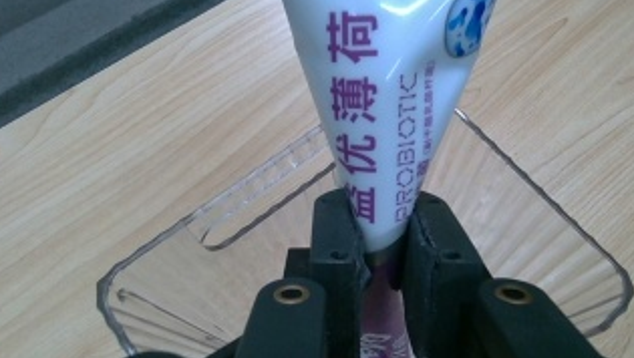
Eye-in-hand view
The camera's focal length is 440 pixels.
Prompt: Let me know the depth of the white toothpaste tube seen at x=399, y=59. I need it in millimeters. Use a full sentence.
Response: The depth of the white toothpaste tube seen at x=399, y=59 is 70 millimetres.

Prompt: What depth would a depth sensor at the camera report for point x=274, y=226 in millimeters? Tell me briefly.
Response: Point x=274, y=226 lies at roughly 149 millimetres from the camera.

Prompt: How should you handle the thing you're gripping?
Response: Hold it firmly enough that it doesn't slip, but don't squeeze so hard that the contents are forced out.

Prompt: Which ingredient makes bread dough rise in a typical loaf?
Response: Yeast

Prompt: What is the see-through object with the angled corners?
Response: A clear plastic container

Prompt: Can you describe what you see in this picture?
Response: A black gripper is holding a white tube with purple lettering above a clear plastic container on a light wood-grain surface.

